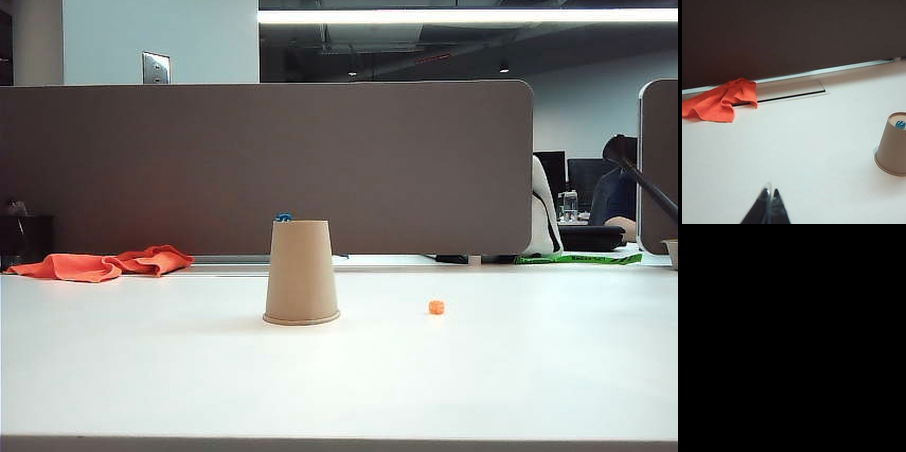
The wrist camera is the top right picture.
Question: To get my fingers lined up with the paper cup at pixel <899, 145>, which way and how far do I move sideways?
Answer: Right 186 mm.

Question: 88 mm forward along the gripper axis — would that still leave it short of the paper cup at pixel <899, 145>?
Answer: Yes.

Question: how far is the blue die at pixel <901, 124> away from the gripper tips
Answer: ~306 mm.

